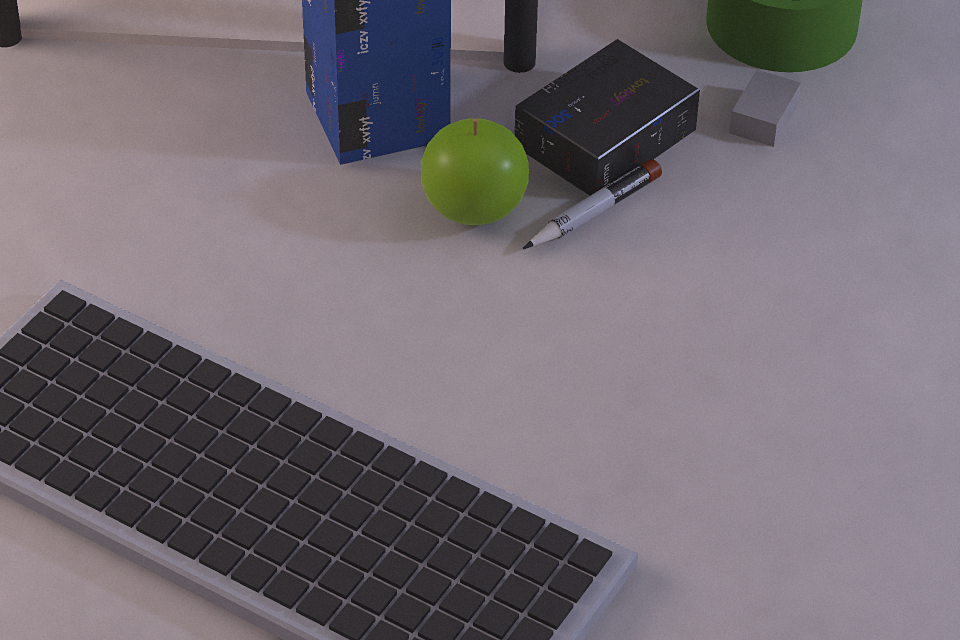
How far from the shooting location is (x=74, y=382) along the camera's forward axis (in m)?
1.286

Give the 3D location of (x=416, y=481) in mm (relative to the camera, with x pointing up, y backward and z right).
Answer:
(-81, -1242, -32)

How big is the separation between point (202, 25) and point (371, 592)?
0.457 m

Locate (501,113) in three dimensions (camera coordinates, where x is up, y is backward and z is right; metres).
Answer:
(0.122, -1.466, 0.013)

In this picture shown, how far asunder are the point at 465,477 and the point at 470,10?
15.09 inches

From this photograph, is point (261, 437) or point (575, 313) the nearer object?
point (261, 437)

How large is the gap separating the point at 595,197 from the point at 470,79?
5.35 inches

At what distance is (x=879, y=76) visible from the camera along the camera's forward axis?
58.83 inches

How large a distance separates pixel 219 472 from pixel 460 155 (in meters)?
0.236

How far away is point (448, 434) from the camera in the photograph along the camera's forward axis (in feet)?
4.224

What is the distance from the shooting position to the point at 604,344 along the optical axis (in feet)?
4.378

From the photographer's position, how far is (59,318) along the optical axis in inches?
52.06

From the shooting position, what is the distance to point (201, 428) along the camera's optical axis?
4.151ft

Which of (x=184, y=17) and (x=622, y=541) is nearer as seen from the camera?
(x=622, y=541)

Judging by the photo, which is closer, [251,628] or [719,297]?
[251,628]

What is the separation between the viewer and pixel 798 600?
47.81 inches

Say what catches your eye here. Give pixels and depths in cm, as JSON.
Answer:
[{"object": "block", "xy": [765, 108], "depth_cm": 144.6}, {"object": "marker", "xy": [598, 202], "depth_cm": 139.8}]

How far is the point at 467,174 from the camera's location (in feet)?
4.457
